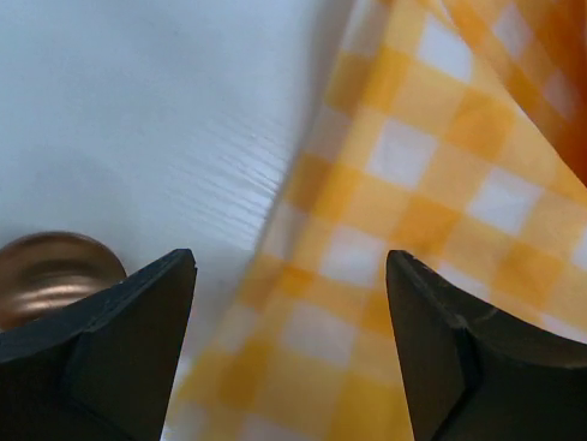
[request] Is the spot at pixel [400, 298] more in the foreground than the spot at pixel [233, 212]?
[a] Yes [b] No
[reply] a
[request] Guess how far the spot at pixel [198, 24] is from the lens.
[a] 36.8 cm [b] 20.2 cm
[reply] b
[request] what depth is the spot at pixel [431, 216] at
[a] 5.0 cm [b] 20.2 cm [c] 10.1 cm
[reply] b
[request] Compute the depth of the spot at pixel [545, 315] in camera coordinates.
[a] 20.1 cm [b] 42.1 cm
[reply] a
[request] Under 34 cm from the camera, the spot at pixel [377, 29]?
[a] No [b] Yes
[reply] b
